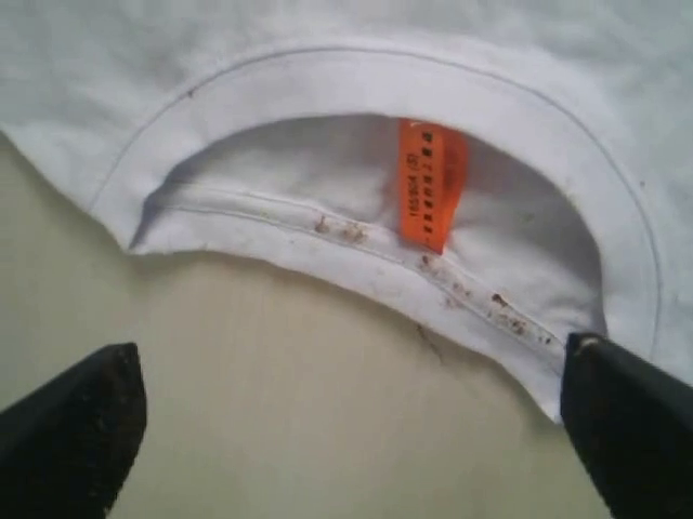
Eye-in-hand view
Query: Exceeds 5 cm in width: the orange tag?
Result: no
